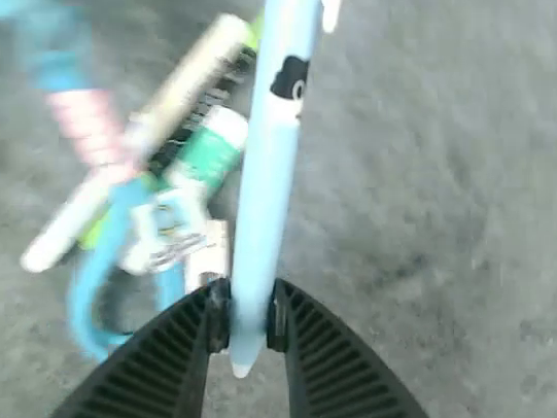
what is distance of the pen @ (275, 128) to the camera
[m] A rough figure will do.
About 0.11 meters.

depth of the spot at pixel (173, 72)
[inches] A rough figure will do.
8 inches from the camera.

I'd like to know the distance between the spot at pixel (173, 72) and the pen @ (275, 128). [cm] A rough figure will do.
13 centimeters

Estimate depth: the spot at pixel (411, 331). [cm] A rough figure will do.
Close to 24 centimeters.

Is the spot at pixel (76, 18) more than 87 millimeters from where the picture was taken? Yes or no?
Yes

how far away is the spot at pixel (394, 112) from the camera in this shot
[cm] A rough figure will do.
Close to 24 centimeters.

